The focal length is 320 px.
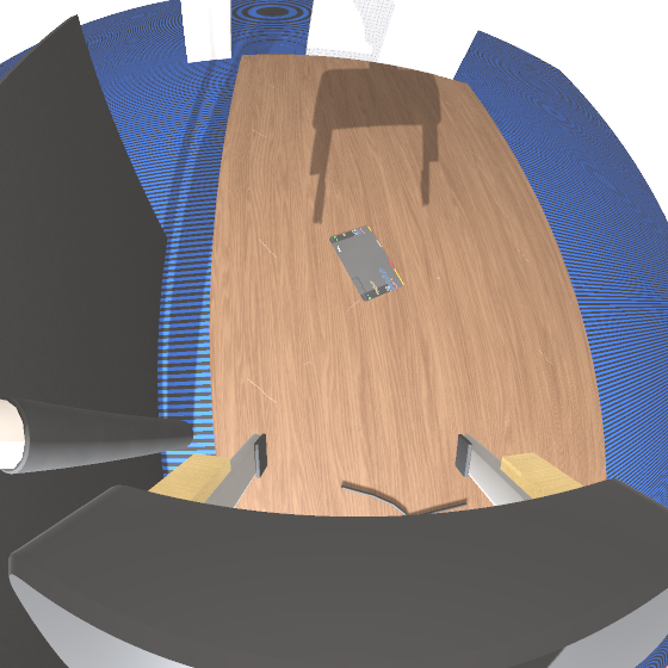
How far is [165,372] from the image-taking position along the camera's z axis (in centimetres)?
93.9

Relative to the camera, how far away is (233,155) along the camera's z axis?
0.370 meters

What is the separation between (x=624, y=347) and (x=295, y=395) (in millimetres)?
2067

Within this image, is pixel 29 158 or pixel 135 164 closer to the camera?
pixel 29 158

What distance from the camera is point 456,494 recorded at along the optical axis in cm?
29.3

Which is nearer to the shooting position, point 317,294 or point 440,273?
point 317,294

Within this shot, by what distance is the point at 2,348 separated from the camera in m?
0.271

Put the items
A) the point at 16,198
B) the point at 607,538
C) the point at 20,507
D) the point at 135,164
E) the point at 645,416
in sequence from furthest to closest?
the point at 645,416, the point at 135,164, the point at 16,198, the point at 20,507, the point at 607,538

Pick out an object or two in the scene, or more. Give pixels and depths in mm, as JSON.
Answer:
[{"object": "card", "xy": [366, 263], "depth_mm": 351}]

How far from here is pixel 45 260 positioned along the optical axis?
37.4cm

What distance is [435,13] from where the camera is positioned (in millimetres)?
1009

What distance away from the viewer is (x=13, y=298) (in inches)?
11.66

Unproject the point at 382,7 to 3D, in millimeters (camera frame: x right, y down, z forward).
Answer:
(218, -1474, 883)

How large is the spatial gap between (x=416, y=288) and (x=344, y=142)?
9.70 inches

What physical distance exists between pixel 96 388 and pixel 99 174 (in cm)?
47.9

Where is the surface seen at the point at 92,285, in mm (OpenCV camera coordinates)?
(-522, -104, 544)

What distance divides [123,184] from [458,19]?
1843mm

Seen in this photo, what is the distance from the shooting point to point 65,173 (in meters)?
0.391
